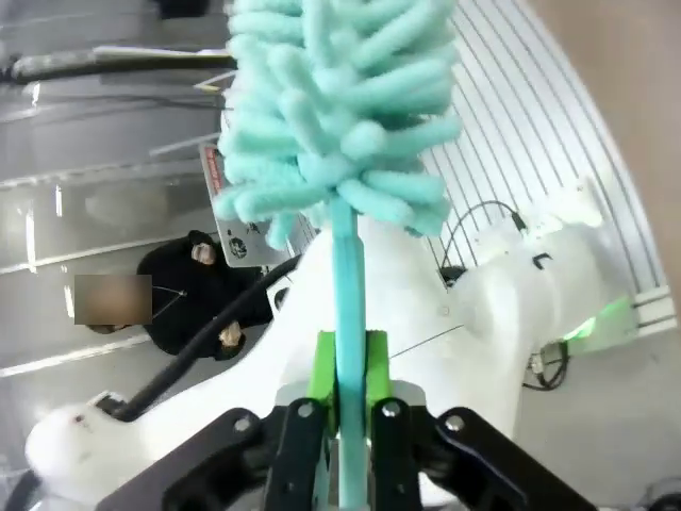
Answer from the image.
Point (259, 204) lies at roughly 11 centimetres from the camera.
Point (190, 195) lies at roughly 287 centimetres from the camera.
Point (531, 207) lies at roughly 54 centimetres from the camera.
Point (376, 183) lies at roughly 11 centimetres from the camera.
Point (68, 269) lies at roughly 222 centimetres from the camera.
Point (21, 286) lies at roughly 201 centimetres from the camera.
